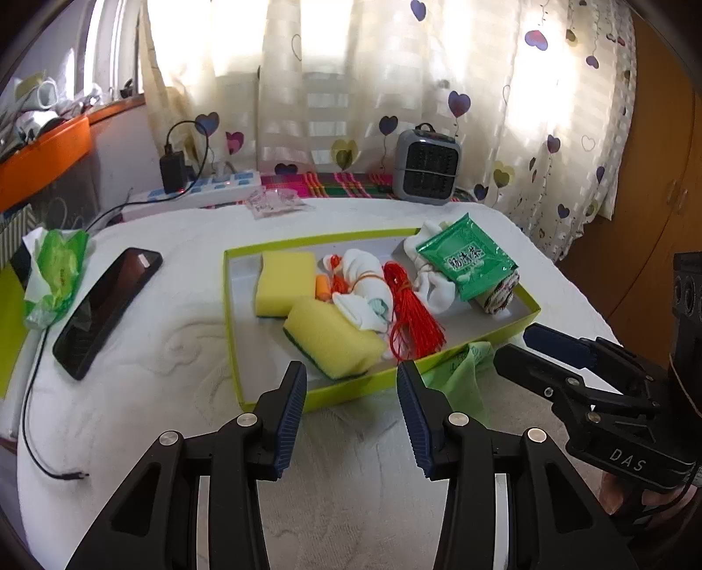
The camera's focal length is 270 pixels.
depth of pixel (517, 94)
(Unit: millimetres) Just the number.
417

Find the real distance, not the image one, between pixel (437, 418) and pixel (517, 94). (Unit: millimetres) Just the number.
735

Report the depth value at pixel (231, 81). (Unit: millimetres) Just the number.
326

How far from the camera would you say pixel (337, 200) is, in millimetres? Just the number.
410

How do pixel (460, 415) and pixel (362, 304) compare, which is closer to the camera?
pixel (460, 415)

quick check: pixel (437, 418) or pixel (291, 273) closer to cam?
pixel (437, 418)

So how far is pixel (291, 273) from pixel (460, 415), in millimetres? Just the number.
171

